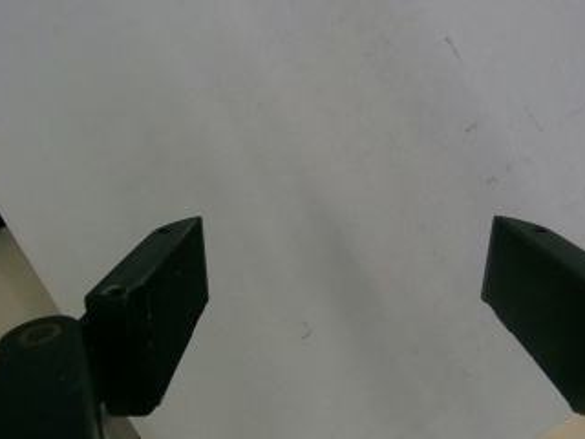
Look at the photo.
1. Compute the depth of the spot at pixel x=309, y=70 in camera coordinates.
Around 193 millimetres.
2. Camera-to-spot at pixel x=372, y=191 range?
Around 190 millimetres.
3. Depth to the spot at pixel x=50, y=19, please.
Around 205 millimetres.
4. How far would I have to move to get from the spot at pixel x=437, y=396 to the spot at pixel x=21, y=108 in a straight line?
Around 251 millimetres.
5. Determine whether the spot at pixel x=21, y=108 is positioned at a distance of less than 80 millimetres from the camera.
No.
